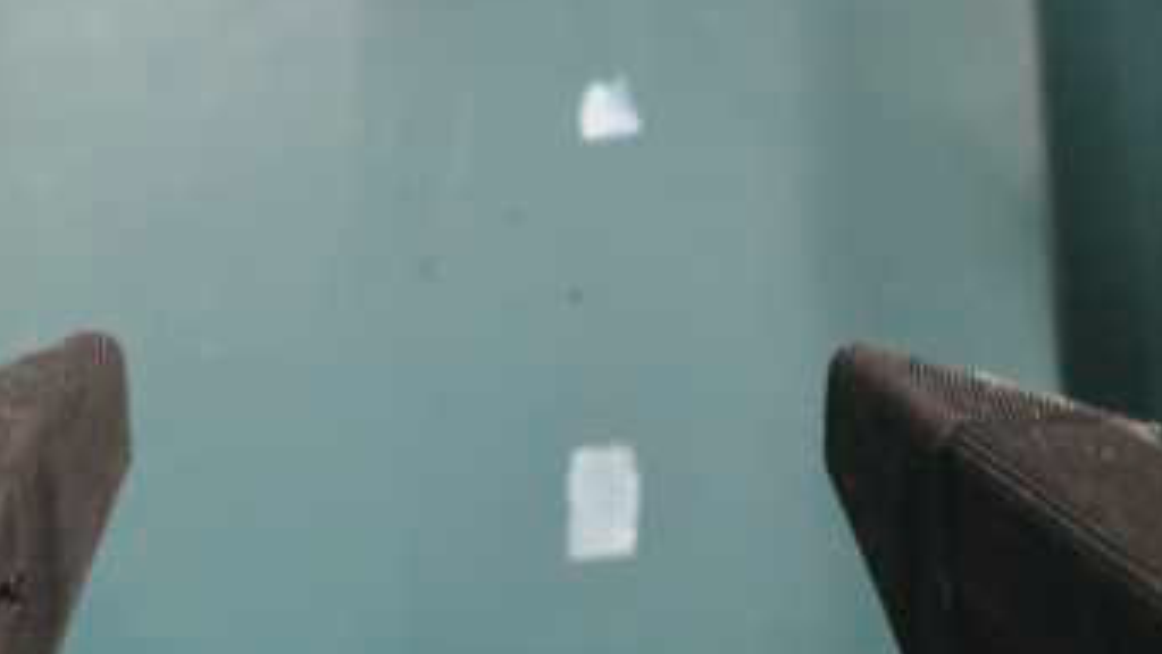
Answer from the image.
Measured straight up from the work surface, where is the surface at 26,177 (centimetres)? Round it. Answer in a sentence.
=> It's 0 cm up.
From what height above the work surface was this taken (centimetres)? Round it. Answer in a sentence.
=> It's 30 cm up.
